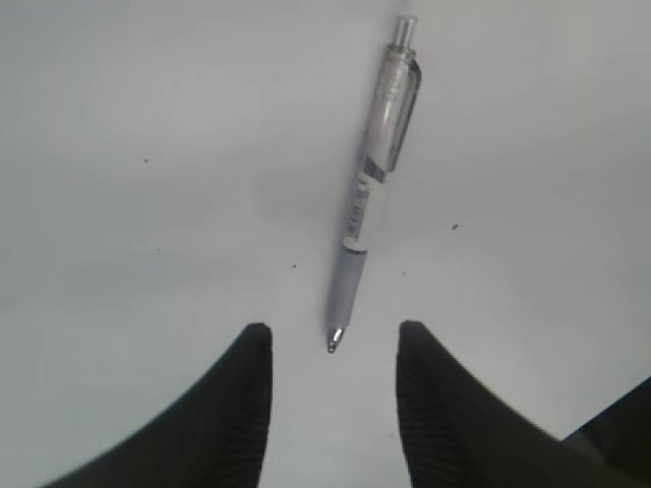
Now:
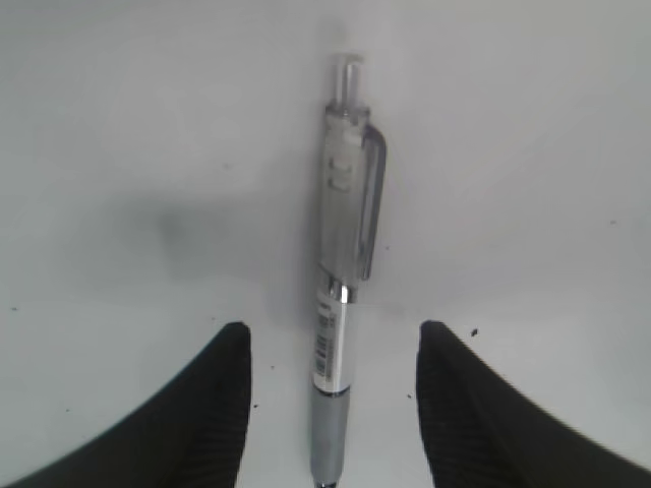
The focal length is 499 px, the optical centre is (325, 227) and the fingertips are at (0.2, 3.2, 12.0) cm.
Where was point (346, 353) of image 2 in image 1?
[372, 221]
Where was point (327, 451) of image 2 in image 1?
[343, 296]
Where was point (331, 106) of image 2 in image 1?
[392, 46]
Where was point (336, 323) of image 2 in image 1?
[369, 196]
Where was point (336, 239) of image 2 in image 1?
[378, 135]
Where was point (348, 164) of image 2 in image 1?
[398, 82]
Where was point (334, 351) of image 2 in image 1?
[364, 217]
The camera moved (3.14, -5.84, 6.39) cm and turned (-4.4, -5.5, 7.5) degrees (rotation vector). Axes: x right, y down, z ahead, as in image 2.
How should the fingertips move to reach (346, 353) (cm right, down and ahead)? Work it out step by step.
Match in image 1: (372, 221)
Lens distortion: small
Corrected for the turn = (372, 221) rotated by (4.4, 5.5, -7.5) degrees = (417, 173)
Shift in y = 173 - 353 = -180 px
Pixels from centre = 173 - 227 = -54 px
Depth = (focal length * move down - pixels from centre * move ahead) / shift = (499 * (-5.84) - (-54) * 6.39) / (-180) = (-2914.16 - (-345.06)) / (-180) = -2569.1 / (-180) = 14.3 cm
Right of the camera = (x - centre x) * depth / focal length = (346 - 325) * 14.3 / 499 = 0.6 cm
Down from the camera = (y - centre y) * depth / focal length = (353 - 227) * 14.3 / 499 = 3.6 cm
Offset = (right, down, depth) - fingertips = (0.6, 3.6, 14.3) - (0.2, 3.2, 12.0) = (0.4, 0.4, 2.3) cm
Between the fingers? no
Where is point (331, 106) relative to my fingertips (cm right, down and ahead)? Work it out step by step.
Match in image 1: (392, 46)
Lens distortion: small
Corrected for the turn = (392, 46) rotated by (4.4, 5.5, -7.5) degrees = (416, -13)
Shift in y = -13 - 106 = -119 px
Pixels from centre = -13 - 227 = -240 px
Depth = (focal length * move down - pixels from centre * move ahead) / shift = (499 * (-5.84) - (-240) * 6.39) / (-119) = (-2914.16 - (-1533.6)) / (-119) = -1380.56 / (-119) = 11.6 cm
Right of the camera = (x - centre x) * depth / focal length = (331 - 325) * 11.6 / 499 = 0.1 cm
Down from the camera = (y - centre y) * depth / focal length = (106 - 227) * 11.6 / 499 = -2.8 cm
Offset = (right, down, depth) - fingertips = (0.1, -2.8, 11.6) - (0.2, 3.2, 12.0) = (-0.1, -6.0, -0.4) cm
Between the fingers? no
